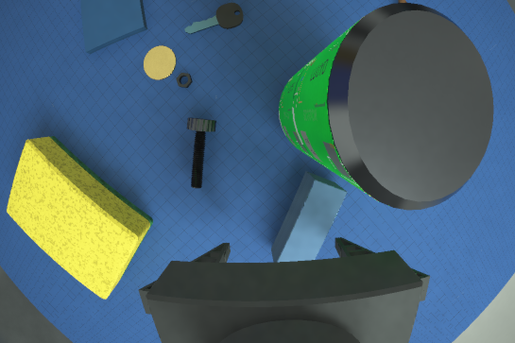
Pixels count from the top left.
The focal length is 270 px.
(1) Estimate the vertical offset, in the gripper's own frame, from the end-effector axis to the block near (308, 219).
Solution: up 17 mm
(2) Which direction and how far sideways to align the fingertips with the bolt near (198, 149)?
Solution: left 54 mm
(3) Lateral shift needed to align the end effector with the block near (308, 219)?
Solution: right 17 mm
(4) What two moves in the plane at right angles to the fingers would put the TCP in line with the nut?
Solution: left 70 mm, up 109 mm
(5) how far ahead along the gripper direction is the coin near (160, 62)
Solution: 15 mm
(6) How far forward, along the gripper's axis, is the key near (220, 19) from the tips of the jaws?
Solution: 18 mm
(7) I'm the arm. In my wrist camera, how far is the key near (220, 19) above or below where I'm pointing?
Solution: up 152 mm
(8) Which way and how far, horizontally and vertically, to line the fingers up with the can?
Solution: right 28 mm, up 84 mm
